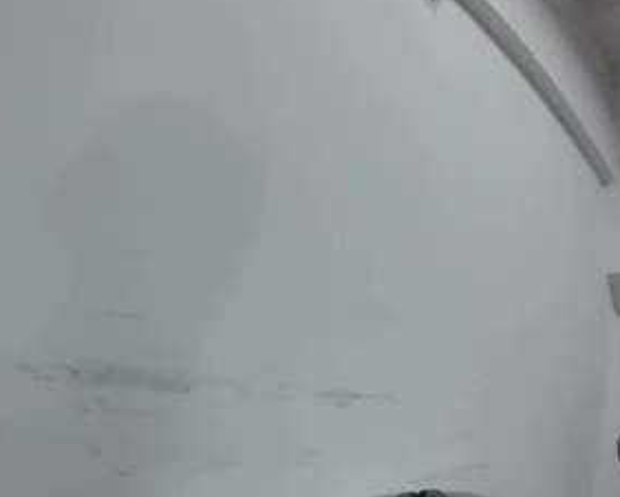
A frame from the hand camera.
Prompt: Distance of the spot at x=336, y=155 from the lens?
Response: It's roughly 55.4 centimeters from the lens.

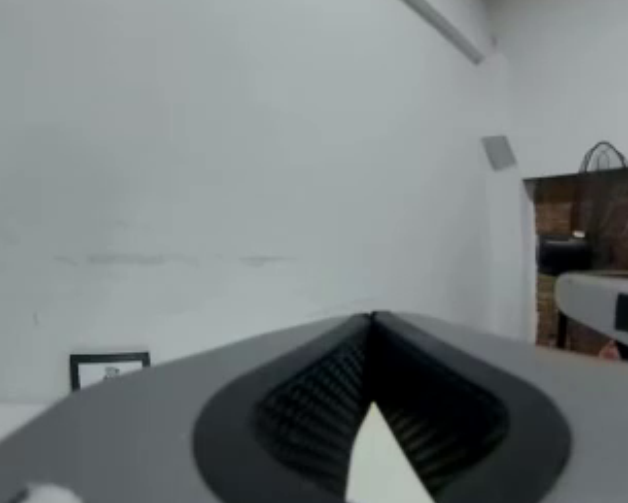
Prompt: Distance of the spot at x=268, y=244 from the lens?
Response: It's roughly 76.6 centimeters from the lens.

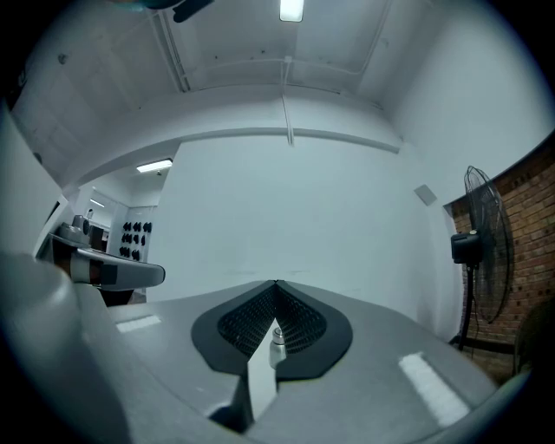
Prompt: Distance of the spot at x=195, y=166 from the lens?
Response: It's roughly 91.5 centimeters from the lens.

